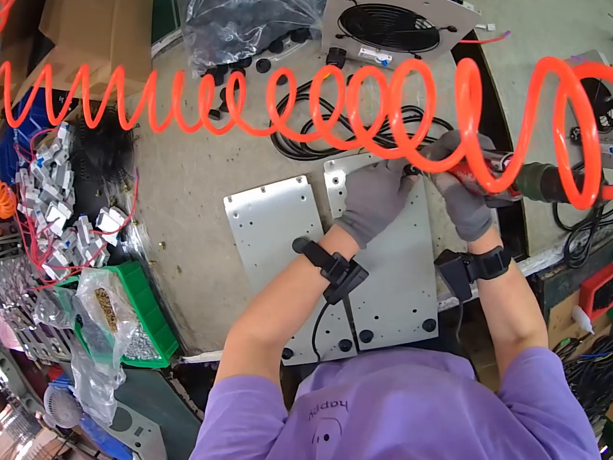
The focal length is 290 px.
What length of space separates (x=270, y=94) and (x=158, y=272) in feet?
1.541

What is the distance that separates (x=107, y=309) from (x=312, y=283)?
0.504 metres

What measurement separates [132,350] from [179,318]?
0.160 meters

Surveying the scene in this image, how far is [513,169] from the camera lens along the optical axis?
0.468ft

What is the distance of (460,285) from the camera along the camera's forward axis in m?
0.319

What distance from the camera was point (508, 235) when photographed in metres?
0.697

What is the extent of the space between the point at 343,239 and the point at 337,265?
0.116 ft

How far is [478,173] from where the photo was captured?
126 mm

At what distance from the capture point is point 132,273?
1.649 feet

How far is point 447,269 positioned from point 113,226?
61.1cm

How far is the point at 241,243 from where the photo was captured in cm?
47.4

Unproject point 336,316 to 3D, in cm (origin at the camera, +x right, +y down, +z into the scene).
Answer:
(5.0, 15.2, 48.4)

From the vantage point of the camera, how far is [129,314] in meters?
0.494

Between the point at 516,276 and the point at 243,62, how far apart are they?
20.06 inches

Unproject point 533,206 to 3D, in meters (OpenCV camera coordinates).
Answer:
(0.429, -0.037, 0.418)

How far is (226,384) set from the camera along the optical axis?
257mm

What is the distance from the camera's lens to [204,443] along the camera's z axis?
0.195 meters

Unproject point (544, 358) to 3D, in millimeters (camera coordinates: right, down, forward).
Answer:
(266, 156, 217)
